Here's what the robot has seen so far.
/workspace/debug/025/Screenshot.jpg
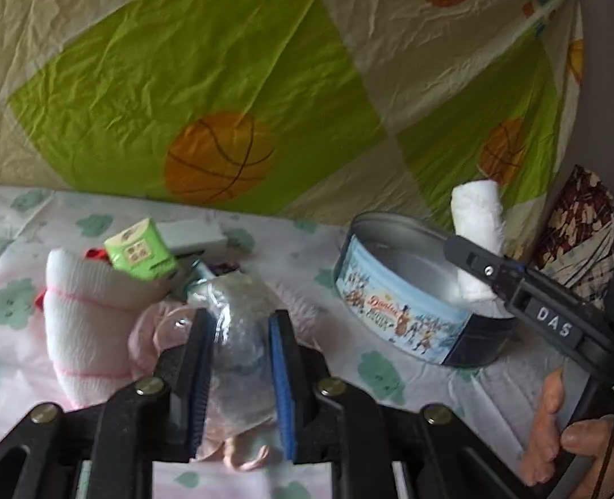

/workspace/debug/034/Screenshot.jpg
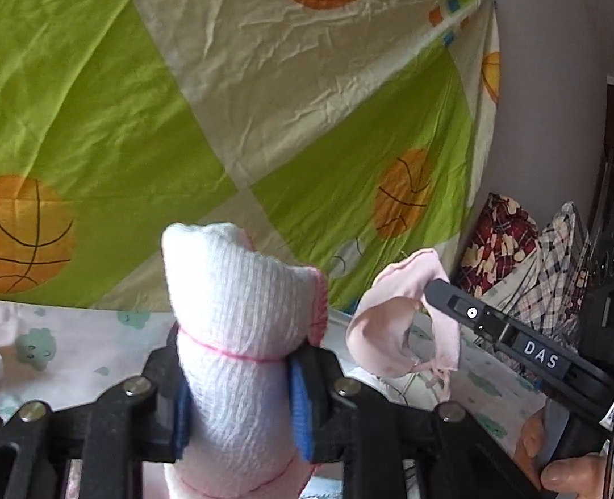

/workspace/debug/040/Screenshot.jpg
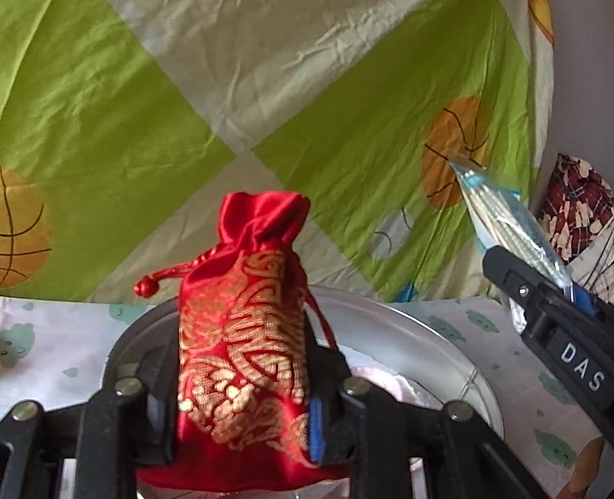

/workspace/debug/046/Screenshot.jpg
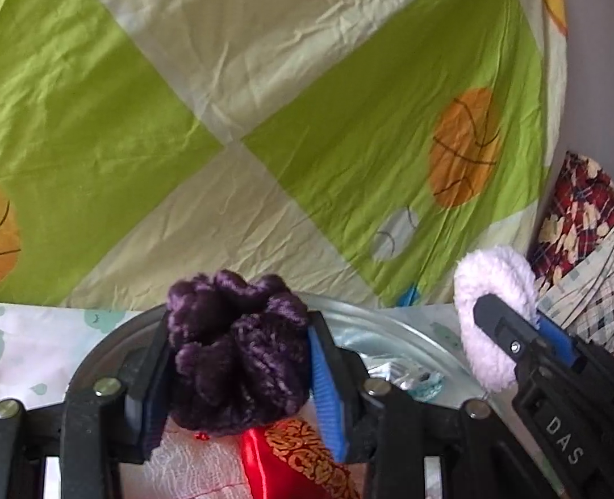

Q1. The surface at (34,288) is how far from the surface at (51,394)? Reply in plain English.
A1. The estimated distance from the surface at (34,288) to the surface at (51,394) is 125 mm.

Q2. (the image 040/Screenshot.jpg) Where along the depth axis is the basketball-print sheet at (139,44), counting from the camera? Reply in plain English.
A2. From where the picture was taken, the basketball-print sheet at (139,44) is about 220 mm away.

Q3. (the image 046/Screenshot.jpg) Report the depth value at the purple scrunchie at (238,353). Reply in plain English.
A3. The purple scrunchie at (238,353) sits 99 mm from the camera.

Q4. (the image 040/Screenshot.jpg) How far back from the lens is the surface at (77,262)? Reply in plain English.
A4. From the lens, the surface at (77,262) is about 292 mm away.

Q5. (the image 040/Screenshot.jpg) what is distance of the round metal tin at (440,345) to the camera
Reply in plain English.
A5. The camera's distance to the round metal tin at (440,345) comes out to 289 mm.

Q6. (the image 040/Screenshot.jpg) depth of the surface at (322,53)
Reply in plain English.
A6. The depth of the surface at (322,53) is 297 mm.

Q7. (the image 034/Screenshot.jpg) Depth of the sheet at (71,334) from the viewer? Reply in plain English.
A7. The camera's distance to the sheet at (71,334) comes out to 294 mm.

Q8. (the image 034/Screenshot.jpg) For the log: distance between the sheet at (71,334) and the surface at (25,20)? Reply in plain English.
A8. The real-world distance between the sheet at (71,334) and the surface at (25,20) is approximately 317 mm.

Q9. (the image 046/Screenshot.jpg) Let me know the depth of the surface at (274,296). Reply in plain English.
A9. As far as I can tell, the surface at (274,296) is 119 mm from the camera.

